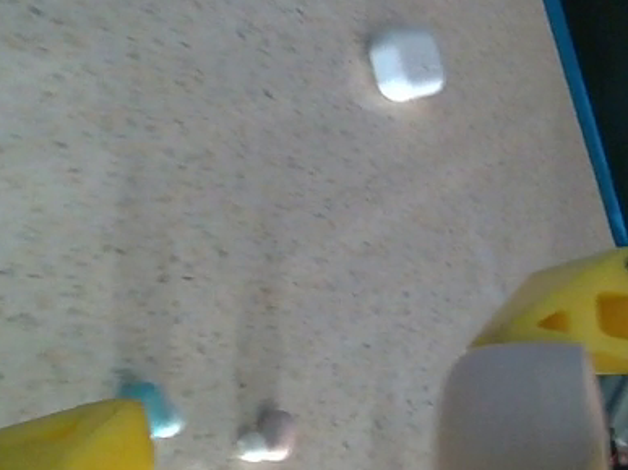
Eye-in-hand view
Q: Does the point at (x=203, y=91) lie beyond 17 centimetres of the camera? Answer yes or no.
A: yes
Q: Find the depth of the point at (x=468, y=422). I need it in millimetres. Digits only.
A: 96
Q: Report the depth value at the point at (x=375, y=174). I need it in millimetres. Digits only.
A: 373
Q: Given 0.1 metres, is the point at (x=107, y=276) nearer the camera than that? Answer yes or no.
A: no
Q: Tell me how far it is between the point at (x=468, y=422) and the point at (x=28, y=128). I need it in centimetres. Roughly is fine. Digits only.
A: 20
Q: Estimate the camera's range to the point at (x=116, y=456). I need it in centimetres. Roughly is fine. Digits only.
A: 9
